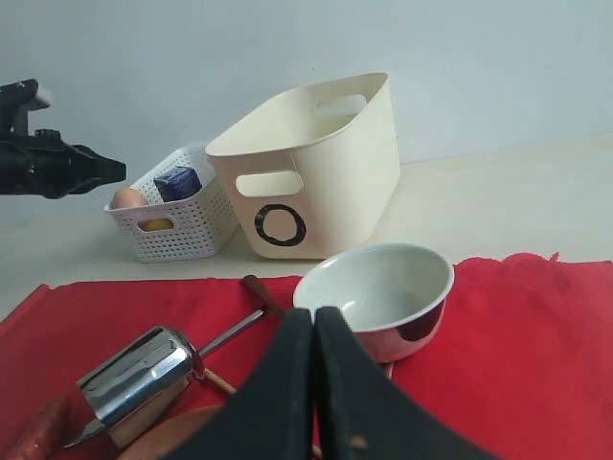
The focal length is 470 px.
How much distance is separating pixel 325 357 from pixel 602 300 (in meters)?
0.37

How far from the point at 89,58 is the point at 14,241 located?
38.9 centimetres

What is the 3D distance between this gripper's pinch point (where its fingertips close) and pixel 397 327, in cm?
21.8

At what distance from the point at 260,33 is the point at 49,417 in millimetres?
543

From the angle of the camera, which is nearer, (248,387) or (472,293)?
(248,387)

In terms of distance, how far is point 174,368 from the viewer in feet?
1.20

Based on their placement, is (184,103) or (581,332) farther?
(184,103)

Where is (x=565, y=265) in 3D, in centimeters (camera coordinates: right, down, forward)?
(22.9, 4.7, 42.0)

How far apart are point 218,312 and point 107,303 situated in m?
0.17

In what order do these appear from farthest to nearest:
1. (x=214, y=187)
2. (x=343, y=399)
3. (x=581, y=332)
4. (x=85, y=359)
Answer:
1. (x=214, y=187)
2. (x=85, y=359)
3. (x=581, y=332)
4. (x=343, y=399)

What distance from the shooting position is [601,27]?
58.4 centimetres

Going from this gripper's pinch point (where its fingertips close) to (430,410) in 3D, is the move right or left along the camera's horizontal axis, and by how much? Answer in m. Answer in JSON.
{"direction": "right", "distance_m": 0.086}

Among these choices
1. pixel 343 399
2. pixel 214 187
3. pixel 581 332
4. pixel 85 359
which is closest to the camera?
pixel 343 399

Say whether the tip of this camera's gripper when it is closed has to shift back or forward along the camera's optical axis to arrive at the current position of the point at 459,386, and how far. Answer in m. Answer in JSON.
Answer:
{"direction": "forward", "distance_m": 0.219}

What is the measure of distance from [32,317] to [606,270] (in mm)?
639

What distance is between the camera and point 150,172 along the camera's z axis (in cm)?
74.1

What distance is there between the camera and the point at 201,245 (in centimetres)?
63.1

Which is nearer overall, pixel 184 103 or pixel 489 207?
pixel 489 207

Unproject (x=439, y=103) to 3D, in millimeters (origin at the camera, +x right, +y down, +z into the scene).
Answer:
(191, -156, 677)

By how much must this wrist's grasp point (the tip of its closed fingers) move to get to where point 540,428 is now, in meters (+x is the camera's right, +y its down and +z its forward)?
(0.145, 0.101, 0.177)

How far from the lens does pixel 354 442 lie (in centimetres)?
6.3

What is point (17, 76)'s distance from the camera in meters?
0.83

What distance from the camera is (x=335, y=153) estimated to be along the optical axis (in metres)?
0.48

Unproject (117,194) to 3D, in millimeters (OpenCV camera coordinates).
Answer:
(-265, -26, 668)

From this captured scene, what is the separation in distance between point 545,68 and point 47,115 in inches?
32.11

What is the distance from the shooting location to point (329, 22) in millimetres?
661

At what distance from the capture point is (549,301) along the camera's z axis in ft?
1.27
